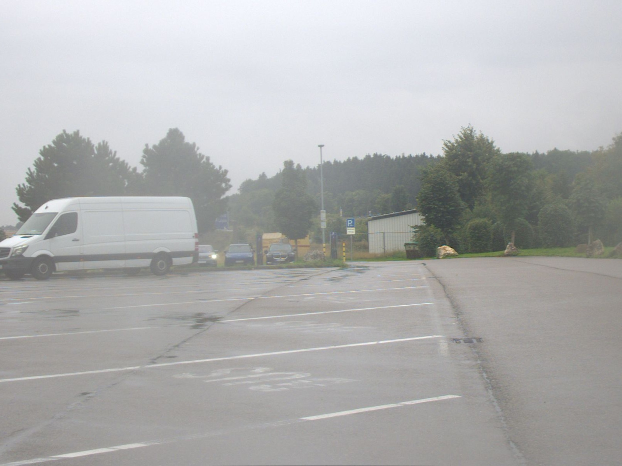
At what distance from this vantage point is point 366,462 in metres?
7.80

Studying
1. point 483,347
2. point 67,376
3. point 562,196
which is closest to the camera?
point 67,376

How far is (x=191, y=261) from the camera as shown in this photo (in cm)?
4401

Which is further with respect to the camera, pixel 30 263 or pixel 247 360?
pixel 30 263

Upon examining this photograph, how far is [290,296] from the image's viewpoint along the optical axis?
22677 millimetres

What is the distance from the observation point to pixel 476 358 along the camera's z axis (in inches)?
512

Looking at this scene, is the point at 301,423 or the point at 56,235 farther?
the point at 56,235

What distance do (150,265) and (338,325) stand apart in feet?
88.2

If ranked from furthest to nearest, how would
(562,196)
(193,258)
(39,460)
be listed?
(562,196) → (193,258) → (39,460)

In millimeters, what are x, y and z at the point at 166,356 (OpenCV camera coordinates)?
(-1472, 1252, 13592)

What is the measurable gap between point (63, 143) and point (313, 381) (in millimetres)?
37754

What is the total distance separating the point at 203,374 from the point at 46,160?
37.2m

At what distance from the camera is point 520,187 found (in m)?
70.5

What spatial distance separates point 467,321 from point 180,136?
35708 millimetres

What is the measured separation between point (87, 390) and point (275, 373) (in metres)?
1.86

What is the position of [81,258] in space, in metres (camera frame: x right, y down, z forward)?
(-7.11, 0.77, 41.38)

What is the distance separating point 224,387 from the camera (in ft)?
36.1

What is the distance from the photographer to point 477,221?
77.7 meters

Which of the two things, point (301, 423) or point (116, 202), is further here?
point (116, 202)

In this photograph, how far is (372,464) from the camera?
7778 millimetres

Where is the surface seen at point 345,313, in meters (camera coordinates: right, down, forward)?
(0.49, 1.13, 18.84)

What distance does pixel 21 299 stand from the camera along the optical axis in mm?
23130

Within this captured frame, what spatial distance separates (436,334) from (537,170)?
183 feet
